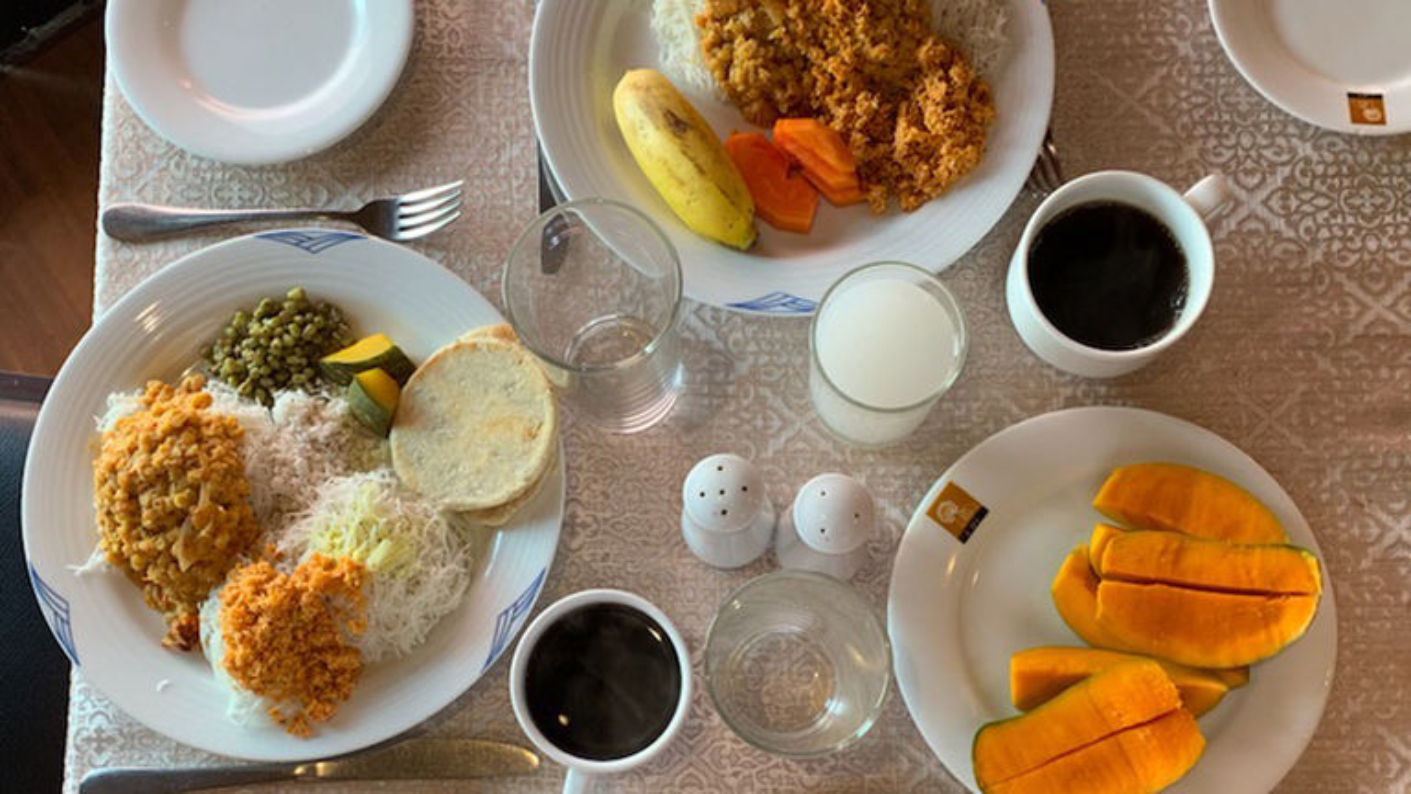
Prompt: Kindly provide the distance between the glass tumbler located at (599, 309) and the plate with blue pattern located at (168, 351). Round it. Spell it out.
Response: twenty-one centimetres

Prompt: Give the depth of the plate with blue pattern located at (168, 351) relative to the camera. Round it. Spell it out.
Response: seventy-eight centimetres

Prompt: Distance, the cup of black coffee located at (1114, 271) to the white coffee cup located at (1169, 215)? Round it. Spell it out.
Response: three centimetres

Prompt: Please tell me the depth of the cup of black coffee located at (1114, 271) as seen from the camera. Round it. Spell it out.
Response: seventy-five centimetres

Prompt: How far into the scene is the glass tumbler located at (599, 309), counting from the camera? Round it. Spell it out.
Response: seventy-eight centimetres

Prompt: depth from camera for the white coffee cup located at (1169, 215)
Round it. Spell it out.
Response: seventy-five centimetres

